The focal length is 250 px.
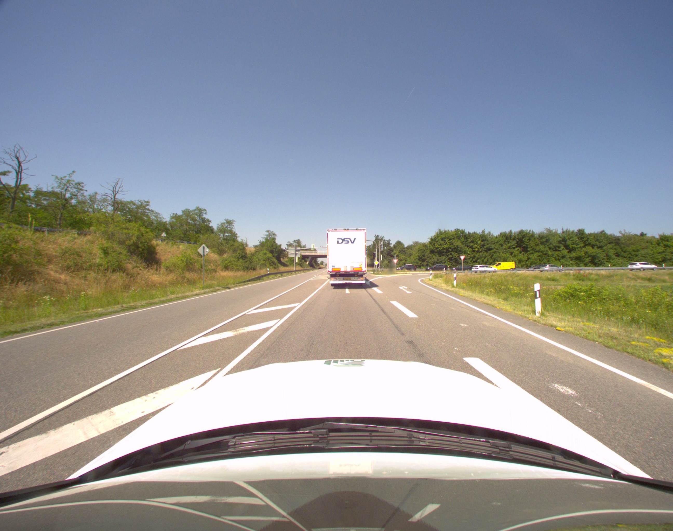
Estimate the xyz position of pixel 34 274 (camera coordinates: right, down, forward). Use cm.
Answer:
(-1482, 51, 1215)

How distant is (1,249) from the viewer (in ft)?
34.4

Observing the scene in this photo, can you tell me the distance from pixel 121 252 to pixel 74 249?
8.29ft

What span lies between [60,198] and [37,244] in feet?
89.0

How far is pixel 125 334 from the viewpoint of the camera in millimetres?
5683

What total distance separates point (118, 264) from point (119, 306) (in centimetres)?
892

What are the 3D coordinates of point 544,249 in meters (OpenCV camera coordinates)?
(47.74, -3.48, 59.06)

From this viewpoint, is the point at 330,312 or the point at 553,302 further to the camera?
the point at 553,302

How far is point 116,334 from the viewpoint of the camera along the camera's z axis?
567 centimetres

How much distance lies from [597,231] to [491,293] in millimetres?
76469

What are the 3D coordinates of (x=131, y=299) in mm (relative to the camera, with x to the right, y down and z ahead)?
(-9828, 1626, 11822)

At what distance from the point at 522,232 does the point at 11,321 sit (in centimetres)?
7949

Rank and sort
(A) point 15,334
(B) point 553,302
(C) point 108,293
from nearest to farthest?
1. (A) point 15,334
2. (B) point 553,302
3. (C) point 108,293

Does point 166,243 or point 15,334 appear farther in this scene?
point 166,243

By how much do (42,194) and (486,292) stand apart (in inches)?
1988

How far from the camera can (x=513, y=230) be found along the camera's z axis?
63.5 meters

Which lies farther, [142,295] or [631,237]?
[631,237]

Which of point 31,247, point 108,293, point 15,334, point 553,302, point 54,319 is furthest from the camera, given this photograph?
point 31,247

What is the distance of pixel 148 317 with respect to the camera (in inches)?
302

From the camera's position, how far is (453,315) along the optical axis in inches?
290

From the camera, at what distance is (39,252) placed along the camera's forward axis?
493 inches

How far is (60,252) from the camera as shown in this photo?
46.8 ft

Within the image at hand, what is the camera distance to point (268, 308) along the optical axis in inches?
346
